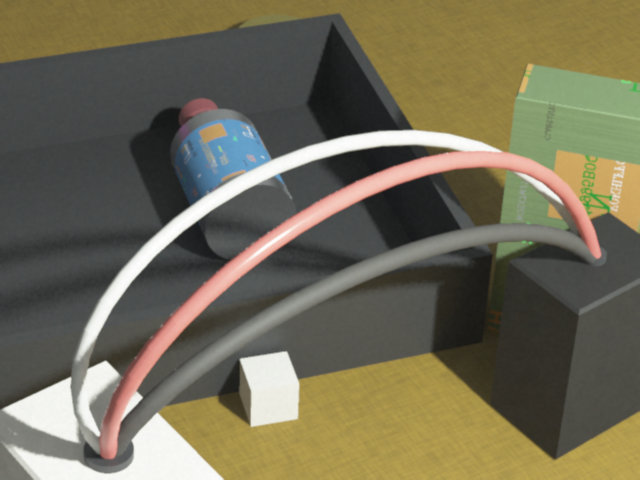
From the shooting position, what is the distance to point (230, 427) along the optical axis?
116.3 cm

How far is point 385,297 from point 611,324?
5.98 inches

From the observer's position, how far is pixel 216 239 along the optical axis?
1.266 m

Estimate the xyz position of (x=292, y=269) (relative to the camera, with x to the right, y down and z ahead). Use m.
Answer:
(-0.019, 0.020, 1.281)

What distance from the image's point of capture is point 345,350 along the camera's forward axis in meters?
1.197

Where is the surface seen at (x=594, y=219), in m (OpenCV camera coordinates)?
(0.168, -0.013, 1.143)

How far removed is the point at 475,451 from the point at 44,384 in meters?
0.268

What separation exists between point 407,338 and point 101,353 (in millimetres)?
204

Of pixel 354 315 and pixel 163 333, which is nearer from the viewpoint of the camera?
pixel 163 333

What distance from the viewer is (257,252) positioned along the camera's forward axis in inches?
33.32

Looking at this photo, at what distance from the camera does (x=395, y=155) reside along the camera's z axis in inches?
51.55

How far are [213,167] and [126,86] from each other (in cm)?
14.1

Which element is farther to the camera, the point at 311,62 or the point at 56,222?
the point at 311,62

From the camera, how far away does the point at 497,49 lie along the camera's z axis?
151.4 centimetres

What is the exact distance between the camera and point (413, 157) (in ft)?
4.177

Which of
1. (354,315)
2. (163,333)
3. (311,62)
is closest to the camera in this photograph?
(163,333)

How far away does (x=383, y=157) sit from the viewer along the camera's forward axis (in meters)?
1.336
